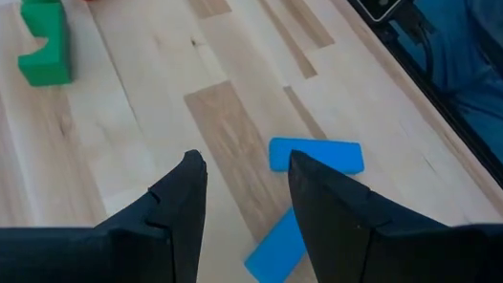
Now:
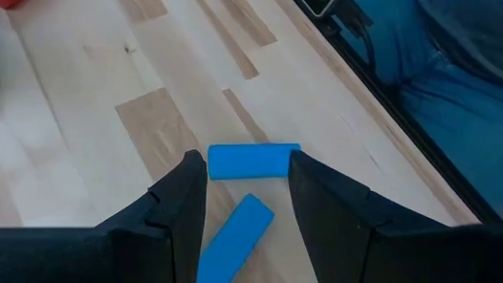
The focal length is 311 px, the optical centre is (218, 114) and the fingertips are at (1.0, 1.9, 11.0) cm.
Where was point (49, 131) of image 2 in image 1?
[124, 114]
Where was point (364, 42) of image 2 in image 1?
[424, 49]
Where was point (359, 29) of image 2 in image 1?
[419, 35]
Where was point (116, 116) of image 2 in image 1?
[184, 104]
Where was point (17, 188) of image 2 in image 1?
[96, 164]
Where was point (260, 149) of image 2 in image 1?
[319, 145]
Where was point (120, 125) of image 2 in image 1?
[187, 113]
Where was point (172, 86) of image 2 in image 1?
[236, 80]
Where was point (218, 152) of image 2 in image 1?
[280, 145]
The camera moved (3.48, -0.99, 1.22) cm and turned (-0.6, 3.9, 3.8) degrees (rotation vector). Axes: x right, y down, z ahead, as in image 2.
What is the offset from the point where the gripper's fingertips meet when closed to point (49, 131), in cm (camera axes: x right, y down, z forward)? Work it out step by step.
In image 1: (124, 114)
Lens distortion: small
Without the rotation = (124, 114) rotated by (0.6, -3.9, -3.8) degrees = (100, 118)
Disparity in x = 100 - 49 = 51 px
Pixels from centre = 100 - 218 = -118 px
Depth = (focal length × move right - pixels from centre × move ahead) / disparity = (311 × 3.48 - (-118) × 1.22) / 51 = (1082.28 - (-143.96)) / 51 = 1226.24 / 51 = 24.0 cm
Right of the camera = (x - centre x) × depth / focal length = (49 - 218) × 24.0 / 311 = -13.0 cm
Down from the camera = (y - centre y) × depth / focal length = (131 - 114) × 24.0 / 311 = 1.3 cm
From the fingertips = (right, down, depth) - fingertips = (-13.0, 1.3, 24.0) - (1.0, 1.9, 11.0) = (-14.0, -0.6, 13.0) cm
Between the fingers? no
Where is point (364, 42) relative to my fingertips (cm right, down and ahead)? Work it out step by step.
In image 1: (424, 49)
Lens distortion: small
Without the rotation = (424, 49) rotated by (0.6, -3.9, -3.8) degrees = (391, 36)
Disparity in x = 391 - 364 = 27 px
Pixels from centre = 391 - 218 = 173 px
Depth = (focal length × move right - pixels from centre × move ahead) / disparity = (311 × 3.48 - 173 × 1.22) / 27 = (1082.28 - 211.06) / 27 = 871.22 / 27 = 32.3 cm
Right of the camera ≈ 15.3 cm
Down from the camera ≈ -7.5 cm
From the fingertips = (right, down, depth) - fingertips = (15.3, -7.5, 32.3) - (1.0, 1.9, 11.0) = (14.3, -9.4, 21.3) cm
Between the fingers? no
